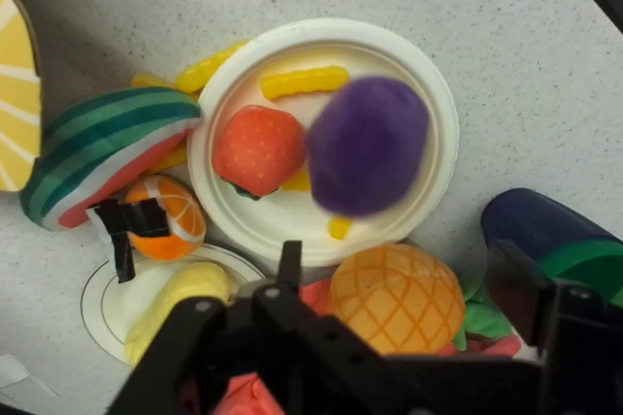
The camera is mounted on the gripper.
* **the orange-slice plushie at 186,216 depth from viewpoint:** 264mm.
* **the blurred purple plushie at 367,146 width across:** 77mm.
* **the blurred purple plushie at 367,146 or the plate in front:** The blurred purple plushie.
